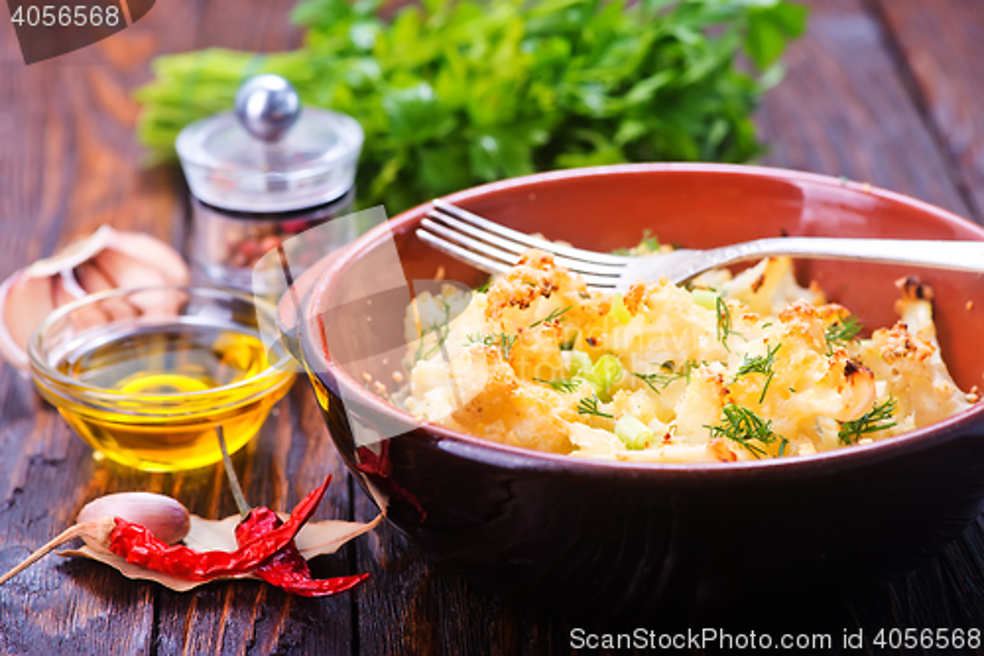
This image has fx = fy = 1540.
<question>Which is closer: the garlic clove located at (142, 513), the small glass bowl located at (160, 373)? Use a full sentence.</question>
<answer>When the garlic clove located at (142, 513) and the small glass bowl located at (160, 373) are compared by distance to the camera, the closer is the garlic clove.</answer>
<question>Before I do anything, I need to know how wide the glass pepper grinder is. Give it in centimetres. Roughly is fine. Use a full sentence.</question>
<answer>The real-world width of the glass pepper grinder is close to 7 cm.</answer>
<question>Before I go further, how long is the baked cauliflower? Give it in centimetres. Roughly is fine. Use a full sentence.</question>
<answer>End to end, the baked cauliflower spans about 13 cm.</answer>
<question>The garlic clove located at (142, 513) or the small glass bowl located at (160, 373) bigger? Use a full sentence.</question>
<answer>Size-wise, of the garlic clove located at (142, 513) and the small glass bowl located at (160, 373), the bigger one is the small glass bowl.</answer>
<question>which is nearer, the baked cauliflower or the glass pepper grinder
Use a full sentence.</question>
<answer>Between the baked cauliflower and the glass pepper grinder, the one that comes first in depth is the baked cauliflower.</answer>
